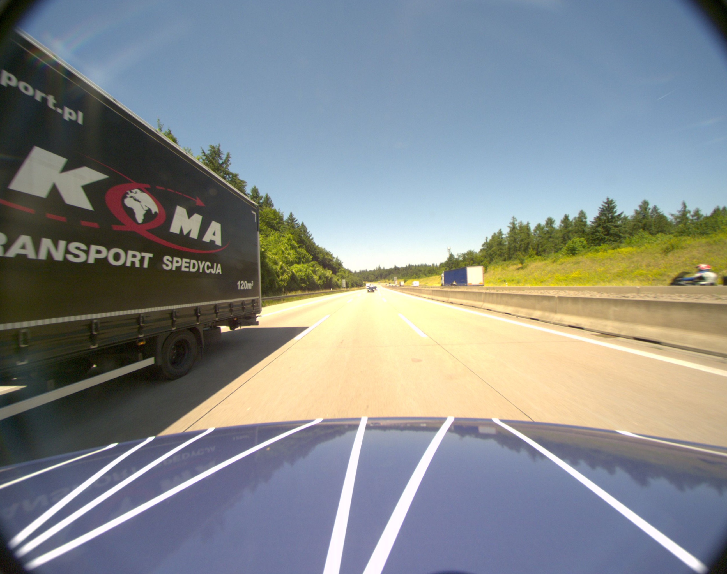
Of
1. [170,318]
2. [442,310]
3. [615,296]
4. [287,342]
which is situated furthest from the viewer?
[442,310]

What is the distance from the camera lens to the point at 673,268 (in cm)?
2663

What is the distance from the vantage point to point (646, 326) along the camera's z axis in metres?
6.19

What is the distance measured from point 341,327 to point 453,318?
555 centimetres

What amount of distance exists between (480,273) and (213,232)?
1475 inches

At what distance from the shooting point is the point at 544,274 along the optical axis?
156ft

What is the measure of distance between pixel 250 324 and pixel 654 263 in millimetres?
43314

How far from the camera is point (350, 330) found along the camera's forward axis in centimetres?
974

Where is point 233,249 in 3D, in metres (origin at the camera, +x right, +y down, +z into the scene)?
(-3.18, -0.98, 6.20)

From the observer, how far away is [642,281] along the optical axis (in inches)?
1101

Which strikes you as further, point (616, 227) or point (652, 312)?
point (616, 227)

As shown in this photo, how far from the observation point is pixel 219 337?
593cm

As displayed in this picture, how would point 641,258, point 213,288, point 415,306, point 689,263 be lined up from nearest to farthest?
point 213,288
point 415,306
point 689,263
point 641,258

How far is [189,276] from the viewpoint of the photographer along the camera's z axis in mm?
4631

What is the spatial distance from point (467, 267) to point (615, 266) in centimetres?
1857

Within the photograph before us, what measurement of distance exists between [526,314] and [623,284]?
97.0 feet

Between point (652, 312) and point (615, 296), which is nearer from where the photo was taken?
point (652, 312)

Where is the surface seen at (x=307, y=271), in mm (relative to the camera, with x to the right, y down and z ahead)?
(-11124, -3554, 49653)

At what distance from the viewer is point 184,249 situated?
14.8ft

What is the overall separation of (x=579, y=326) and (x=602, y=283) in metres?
31.5

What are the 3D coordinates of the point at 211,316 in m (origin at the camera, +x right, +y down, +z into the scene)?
(-3.08, 0.54, 5.13)

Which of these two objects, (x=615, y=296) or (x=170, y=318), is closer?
(x=170, y=318)

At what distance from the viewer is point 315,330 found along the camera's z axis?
9.96 m
